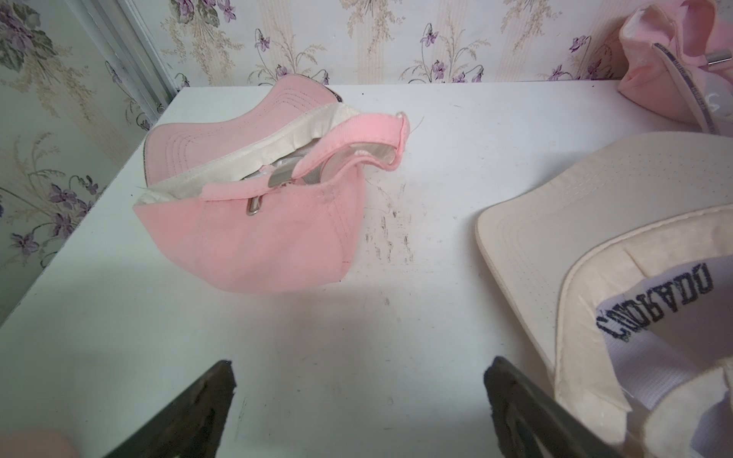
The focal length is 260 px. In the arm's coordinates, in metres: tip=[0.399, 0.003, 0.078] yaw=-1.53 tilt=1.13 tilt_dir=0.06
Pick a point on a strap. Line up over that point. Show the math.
Strap: pixel (665, 436)
Going straight down, the gripper lands at: (366, 397)
Gap right in the image ~ 0.161 m
Gap up in the image ~ -0.018 m
Image right, in the arm's axes = (cos(yaw), sin(yaw)) = (cos(-1.53), sin(-1.53)) = (0.041, -0.999)
Image up, in the arm's axes = (-sin(yaw), cos(yaw)) = (0.999, 0.041)
Move = gap right * image right + gap up * image up = 0.161 * (0.041, -0.999) + (-0.018) * (0.999, 0.041) = (-0.011, -0.162) m
New position = tip + move = (0.399, 0.003) + (-0.011, -0.162) = (0.388, -0.159) m
Length of the move = sqrt((-0.011)**2 + (-0.162)**2) = 0.162 m
Lined up to begin with (within 0.02 m)? 0.162 >= 0.02, so no
